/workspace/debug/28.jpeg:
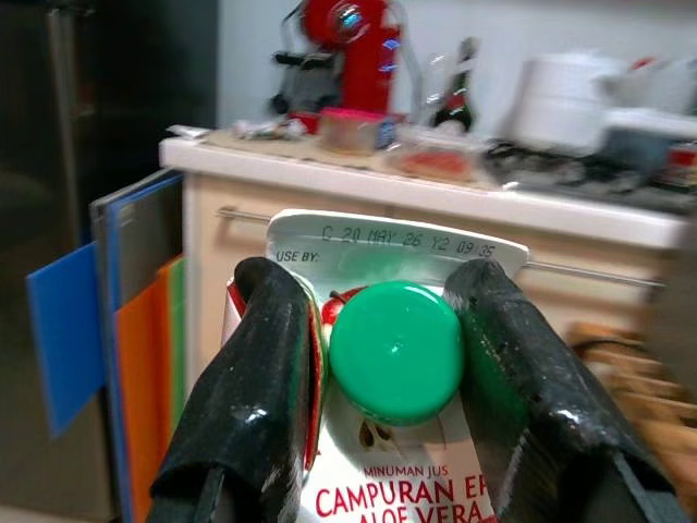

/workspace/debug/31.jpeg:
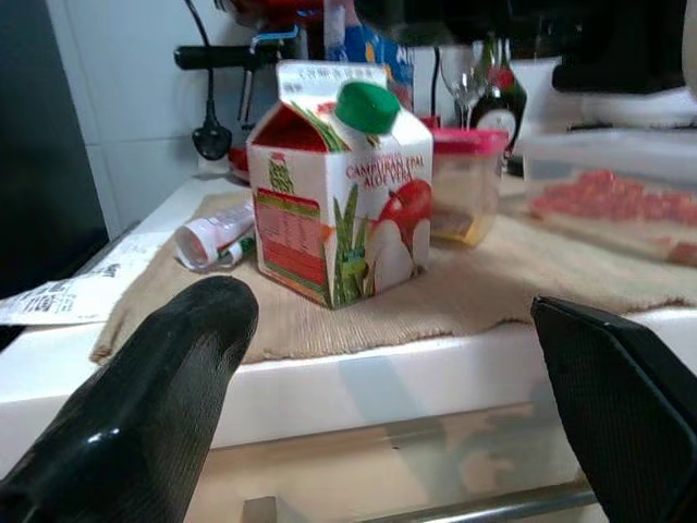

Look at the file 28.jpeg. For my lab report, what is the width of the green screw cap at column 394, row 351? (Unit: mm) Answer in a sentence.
The green screw cap at column 394, row 351 measures 26 mm across.
